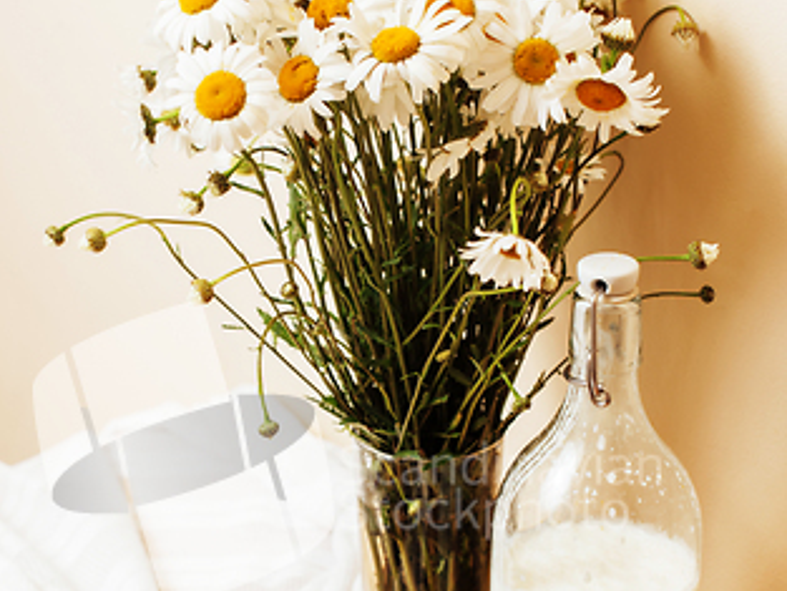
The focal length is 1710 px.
measured depth of the bouquet of white daisies (m) = 0.815
greater camera distance (the white daisy flower @ (531, 59), the spot at (214, 544)) = spot at (214, 544)
the glass vase depth from viewpoint (m) = 0.936
range to the spot at (328, 174) (m) = 0.825
sensor-to-spot at (572, 567) distance (m) = 0.835
depth to the spot at (285, 16) (m) = 0.785
line length the bouquet of white daisies @ (396, 139) to the white daisy flower @ (531, 59) (m) = 0.083
